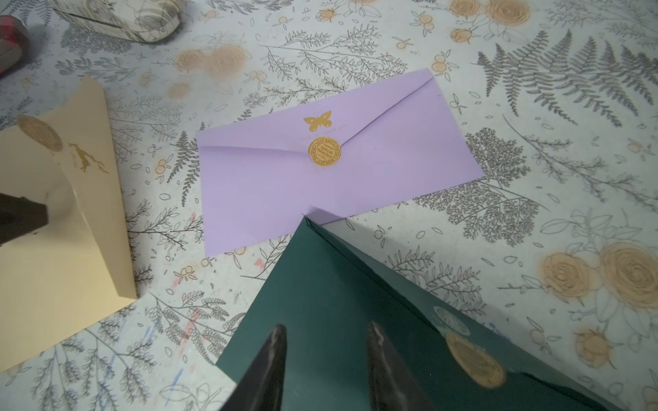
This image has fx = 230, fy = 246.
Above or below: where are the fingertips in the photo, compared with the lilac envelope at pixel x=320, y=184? below
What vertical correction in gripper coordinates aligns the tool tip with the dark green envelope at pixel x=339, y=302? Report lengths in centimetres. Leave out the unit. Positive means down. +3.7
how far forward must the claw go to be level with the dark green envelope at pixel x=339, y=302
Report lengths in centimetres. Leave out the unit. 5.0
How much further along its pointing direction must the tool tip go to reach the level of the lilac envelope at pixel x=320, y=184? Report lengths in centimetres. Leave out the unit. 11.1
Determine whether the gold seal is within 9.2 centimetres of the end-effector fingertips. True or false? true
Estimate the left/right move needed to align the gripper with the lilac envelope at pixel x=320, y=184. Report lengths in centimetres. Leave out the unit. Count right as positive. -0.6
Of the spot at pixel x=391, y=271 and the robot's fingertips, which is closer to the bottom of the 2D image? the robot's fingertips
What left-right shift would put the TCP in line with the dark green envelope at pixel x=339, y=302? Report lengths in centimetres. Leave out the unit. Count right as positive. +0.8
